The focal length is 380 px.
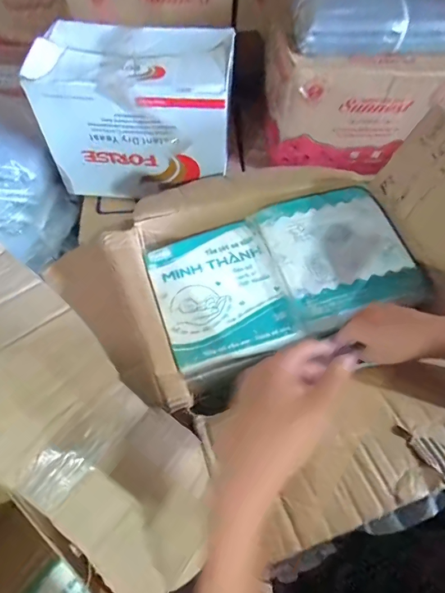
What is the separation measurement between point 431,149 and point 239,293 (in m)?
0.34

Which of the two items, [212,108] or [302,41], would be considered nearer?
[212,108]

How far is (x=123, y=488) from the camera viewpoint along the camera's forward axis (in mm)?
329

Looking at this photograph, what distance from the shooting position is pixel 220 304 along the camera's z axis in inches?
22.29

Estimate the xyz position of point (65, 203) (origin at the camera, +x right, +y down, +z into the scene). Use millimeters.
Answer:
(-330, -195, 804)

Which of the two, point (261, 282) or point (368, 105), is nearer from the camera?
point (261, 282)

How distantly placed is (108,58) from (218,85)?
0.19 m

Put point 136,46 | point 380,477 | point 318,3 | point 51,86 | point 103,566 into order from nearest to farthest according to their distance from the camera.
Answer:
1. point 103,566
2. point 380,477
3. point 51,86
4. point 136,46
5. point 318,3

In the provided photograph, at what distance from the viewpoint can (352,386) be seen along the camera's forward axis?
0.44m

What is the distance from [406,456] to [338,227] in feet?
1.14

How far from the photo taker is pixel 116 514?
1.069ft

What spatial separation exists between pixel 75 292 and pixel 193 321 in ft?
0.55

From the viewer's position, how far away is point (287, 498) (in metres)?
0.37

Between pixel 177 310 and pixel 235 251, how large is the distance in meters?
0.14

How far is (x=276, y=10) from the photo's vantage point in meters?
0.73

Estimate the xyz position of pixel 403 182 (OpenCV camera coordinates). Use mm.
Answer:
(278, -175, 588)

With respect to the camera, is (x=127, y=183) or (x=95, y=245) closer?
(x=95, y=245)

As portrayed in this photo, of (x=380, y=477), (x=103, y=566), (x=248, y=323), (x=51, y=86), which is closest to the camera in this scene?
(x=103, y=566)

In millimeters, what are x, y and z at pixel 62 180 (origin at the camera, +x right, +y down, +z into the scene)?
(-330, -239, 789)

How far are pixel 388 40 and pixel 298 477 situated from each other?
727 millimetres

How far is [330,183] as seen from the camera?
0.66 m

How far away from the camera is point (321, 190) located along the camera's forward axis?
657 millimetres

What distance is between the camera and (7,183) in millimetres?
674
